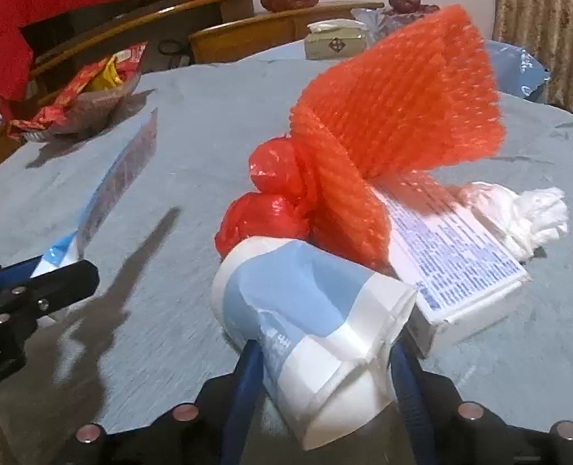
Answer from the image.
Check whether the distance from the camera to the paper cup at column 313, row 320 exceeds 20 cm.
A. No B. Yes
A
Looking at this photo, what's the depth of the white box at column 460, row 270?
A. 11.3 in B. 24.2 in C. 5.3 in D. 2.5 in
C
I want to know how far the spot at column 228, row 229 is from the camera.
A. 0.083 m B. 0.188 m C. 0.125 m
B
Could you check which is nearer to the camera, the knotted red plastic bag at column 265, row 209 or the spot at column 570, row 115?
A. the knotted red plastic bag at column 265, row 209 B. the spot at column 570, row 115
A
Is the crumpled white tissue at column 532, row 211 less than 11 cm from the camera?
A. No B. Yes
A
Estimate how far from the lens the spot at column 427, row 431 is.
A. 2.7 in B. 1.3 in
A
